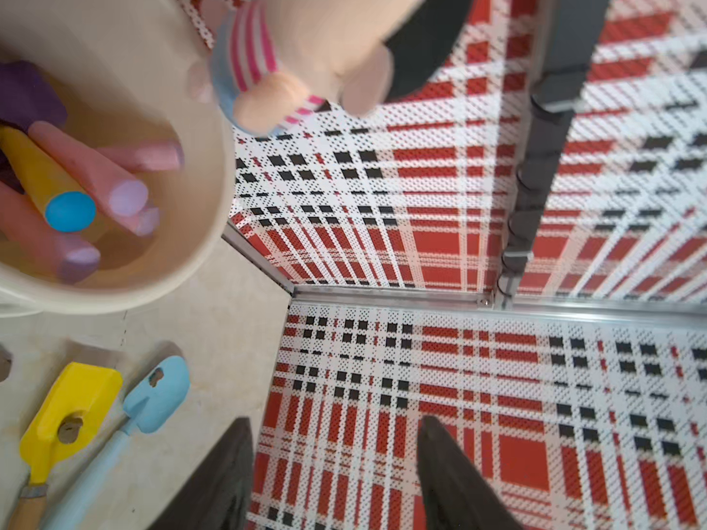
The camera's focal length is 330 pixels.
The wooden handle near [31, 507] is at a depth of 293 millimetres.
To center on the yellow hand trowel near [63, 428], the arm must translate left.
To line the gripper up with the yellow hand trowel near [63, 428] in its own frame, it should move 270 millimetres left and 208 millimetres down.
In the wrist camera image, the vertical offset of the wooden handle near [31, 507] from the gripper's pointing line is 238 millimetres down.
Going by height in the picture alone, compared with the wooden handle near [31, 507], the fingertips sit higher.
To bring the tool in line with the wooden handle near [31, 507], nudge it left.
